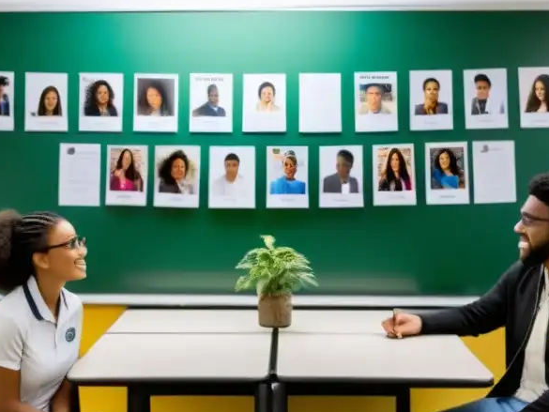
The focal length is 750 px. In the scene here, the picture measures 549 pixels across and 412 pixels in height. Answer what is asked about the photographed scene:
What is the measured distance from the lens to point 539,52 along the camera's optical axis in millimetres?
3554

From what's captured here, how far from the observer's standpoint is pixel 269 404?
7.71ft

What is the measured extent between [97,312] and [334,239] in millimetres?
1202

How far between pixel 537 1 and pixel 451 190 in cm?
98

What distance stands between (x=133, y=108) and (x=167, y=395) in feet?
4.52

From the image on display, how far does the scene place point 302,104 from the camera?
359 centimetres

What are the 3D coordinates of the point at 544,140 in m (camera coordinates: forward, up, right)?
(3.56, 0.31, 1.29)

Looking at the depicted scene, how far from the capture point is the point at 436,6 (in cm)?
356

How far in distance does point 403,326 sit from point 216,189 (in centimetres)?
117

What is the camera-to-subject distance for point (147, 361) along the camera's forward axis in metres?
2.52

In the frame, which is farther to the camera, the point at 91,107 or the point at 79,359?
the point at 91,107

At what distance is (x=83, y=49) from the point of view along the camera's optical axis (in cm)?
363

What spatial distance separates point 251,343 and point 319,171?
110 cm

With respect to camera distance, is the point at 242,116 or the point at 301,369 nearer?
the point at 301,369

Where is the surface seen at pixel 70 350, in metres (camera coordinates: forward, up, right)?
(2.59, -0.49, -0.70)

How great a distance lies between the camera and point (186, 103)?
11.9 ft

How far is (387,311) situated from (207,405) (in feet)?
3.27

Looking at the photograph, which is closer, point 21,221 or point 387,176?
point 21,221

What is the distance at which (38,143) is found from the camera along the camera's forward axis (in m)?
3.65

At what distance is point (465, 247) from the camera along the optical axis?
3.59 m

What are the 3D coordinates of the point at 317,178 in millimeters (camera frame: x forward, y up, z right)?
(3596, 130, 207)
